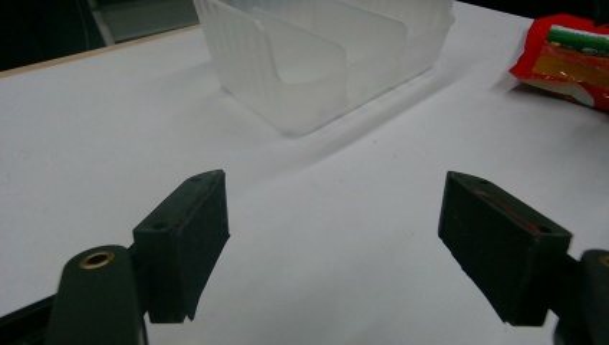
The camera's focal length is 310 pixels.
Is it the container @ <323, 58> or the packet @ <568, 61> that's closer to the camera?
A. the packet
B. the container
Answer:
B
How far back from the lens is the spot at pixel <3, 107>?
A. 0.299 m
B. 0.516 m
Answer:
A
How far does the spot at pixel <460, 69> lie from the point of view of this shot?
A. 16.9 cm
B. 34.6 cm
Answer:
B
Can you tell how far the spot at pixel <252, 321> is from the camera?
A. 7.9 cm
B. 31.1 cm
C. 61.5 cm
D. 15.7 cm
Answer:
D
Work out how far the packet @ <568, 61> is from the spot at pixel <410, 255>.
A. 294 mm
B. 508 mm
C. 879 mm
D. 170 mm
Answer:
A
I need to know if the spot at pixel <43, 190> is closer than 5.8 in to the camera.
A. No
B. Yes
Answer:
A
